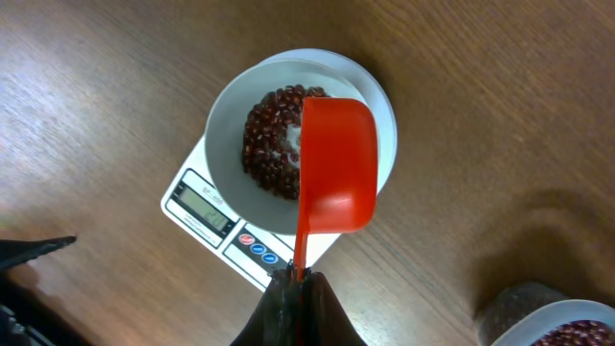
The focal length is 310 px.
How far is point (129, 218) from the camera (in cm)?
33.5
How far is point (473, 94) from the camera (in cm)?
26.8
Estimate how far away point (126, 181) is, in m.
0.326
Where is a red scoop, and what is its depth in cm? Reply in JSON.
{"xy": [336, 163], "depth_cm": 11.5}
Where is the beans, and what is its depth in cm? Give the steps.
Pixel: (264, 144)
Opposite edges: (262, 189), (294, 86)
Span in pixels = sqrt((294 - 262)**2 + (189 - 86)**2) = 108 px
Real span ~ 8.6 cm
Depth = focal length * real span / span in pixels = 310 * 8.6 / 108 = 24.7 cm
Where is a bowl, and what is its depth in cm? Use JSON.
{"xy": [226, 130], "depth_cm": 23.3}
